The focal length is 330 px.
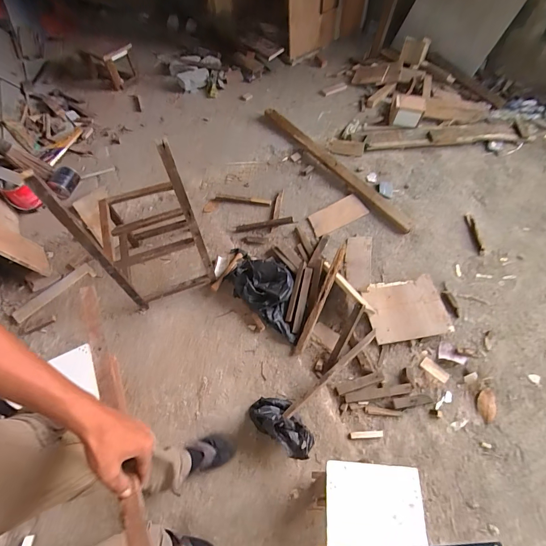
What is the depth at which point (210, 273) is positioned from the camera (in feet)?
4.378

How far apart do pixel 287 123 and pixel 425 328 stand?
134.4cm

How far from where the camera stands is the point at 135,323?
1.330 m

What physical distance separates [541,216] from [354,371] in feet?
3.884

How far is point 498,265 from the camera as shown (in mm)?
1404

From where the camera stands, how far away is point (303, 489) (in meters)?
0.990

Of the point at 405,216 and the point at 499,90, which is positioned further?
the point at 499,90

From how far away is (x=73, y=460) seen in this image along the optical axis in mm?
544

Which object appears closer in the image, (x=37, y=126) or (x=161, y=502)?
(x=161, y=502)

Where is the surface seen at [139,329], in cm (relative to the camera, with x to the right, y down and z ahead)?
(-53.9, 22.9, 131.7)

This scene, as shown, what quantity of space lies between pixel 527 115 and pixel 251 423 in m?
2.258

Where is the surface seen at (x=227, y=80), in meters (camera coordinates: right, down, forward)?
(-0.302, -1.285, 2.172)

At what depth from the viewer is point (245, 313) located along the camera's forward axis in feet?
4.292

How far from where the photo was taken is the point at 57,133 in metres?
2.002

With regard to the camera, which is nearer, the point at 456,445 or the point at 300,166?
the point at 456,445

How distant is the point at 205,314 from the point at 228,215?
0.546 m

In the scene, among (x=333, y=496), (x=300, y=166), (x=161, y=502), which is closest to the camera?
(x=333, y=496)

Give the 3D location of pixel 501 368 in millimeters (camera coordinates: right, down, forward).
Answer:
(818, 341, 1164)

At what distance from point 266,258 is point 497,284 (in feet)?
3.214

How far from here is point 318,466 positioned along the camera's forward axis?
1.033 metres

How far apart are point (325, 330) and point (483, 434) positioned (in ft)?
1.975

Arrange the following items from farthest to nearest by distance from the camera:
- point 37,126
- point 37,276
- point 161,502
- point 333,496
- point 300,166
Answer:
point 37,126 > point 300,166 > point 37,276 > point 161,502 > point 333,496

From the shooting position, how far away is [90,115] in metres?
2.111
